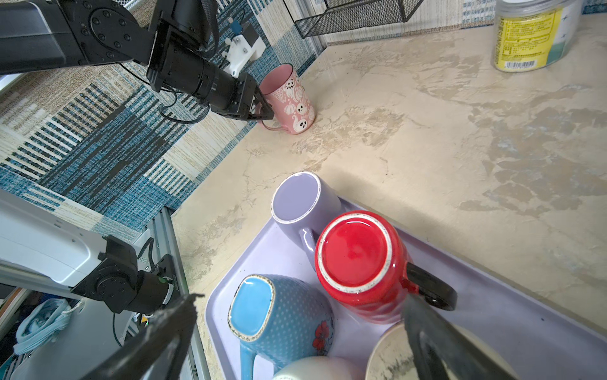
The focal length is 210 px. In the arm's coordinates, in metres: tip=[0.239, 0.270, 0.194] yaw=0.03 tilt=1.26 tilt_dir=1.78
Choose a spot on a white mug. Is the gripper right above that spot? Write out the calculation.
White mug: at (315, 367)
Where the gripper would land: (385, 357)
Gap right in the image ≈ -0.039 m
Gap up in the image ≈ -0.011 m
Image right, in the arm's axes = (cos(yaw), sin(yaw)) = (cos(0.03), sin(0.03)) = (1.000, 0.030)
Image up, in the arm's axes = (-sin(yaw), cos(yaw)) = (-0.030, 1.000)
Move = gap right × image right + gap up × image up = -0.039 × (1.000, 0.030) + (-0.011) × (-0.030, 1.000) = (-0.039, -0.012) m
Goal = tip + move = (0.239, 0.270) + (-0.039, -0.012) = (0.200, 0.258) m
Length of the move = √((-0.039)² + (-0.012)²) = 0.041 m
Lined up (within 0.02 m)? 0.041 ≥ 0.02, so no
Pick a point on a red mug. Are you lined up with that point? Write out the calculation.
Red mug: at (367, 272)
Where the gripper would land: (385, 357)
Gap right in the image ≈ 0.017 m (measured in the arm's xy plane; from this camera angle, the point appears left of the landing spot)
Gap up in the image ≈ 0.044 m
Image right, in the arm's axes = (cos(yaw), sin(yaw)) = (cos(0.03), sin(0.03)) = (1.000, 0.030)
Image up, in the arm's axes = (-sin(yaw), cos(yaw)) = (-0.030, 1.000)
Move = gap right × image right + gap up × image up = 0.017 × (1.000, 0.030) + 0.044 × (-0.030, 1.000) = (0.016, 0.045) m
Goal = tip + move = (0.239, 0.270) + (0.016, 0.045) = (0.255, 0.315) m
Length of the move = √(0.016² + 0.045²) = 0.048 m
Lined up (within 0.02 m)? 0.048 ≥ 0.02, so no
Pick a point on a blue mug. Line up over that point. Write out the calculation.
Blue mug: at (281, 313)
Where the gripper would land: (385, 357)
Gap right in the image ≈ -0.063 m
Gap up in the image ≈ 0.025 m
Image right, in the arm's axes = (cos(yaw), sin(yaw)) = (cos(0.03), sin(0.03)) = (1.000, 0.030)
Image up, in the arm's axes = (-sin(yaw), cos(yaw)) = (-0.030, 1.000)
Move = gap right × image right + gap up × image up = -0.063 × (1.000, 0.030) + 0.025 × (-0.030, 1.000) = (-0.064, 0.023) m
Goal = tip + move = (0.239, 0.270) + (-0.064, 0.023) = (0.175, 0.293) m
Length of the move = √((-0.064)² + 0.023²) = 0.068 m
Lined up before moving (within 0.02 m)? 0.068 ≥ 0.02, so no
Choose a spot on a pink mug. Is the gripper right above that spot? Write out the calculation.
Pink mug: at (281, 87)
Where the gripper would land: (385, 357)
Gap right in the image ≈ -0.066 m
Gap up in the image ≈ 0.396 m
Image right, in the arm's axes = (cos(yaw), sin(yaw)) = (cos(0.03), sin(0.03)) = (1.000, 0.030)
Image up, in the arm's axes = (-sin(yaw), cos(yaw)) = (-0.030, 1.000)
Move = gap right × image right + gap up × image up = -0.066 × (1.000, 0.030) + 0.396 × (-0.030, 1.000) = (-0.078, 0.394) m
Goal = tip + move = (0.239, 0.270) + (-0.078, 0.394) = (0.161, 0.664) m
Length of the move = √((-0.078)² + 0.394²) = 0.402 m
Lined up (within 0.02 m)? 0.402 ≥ 0.02, so no
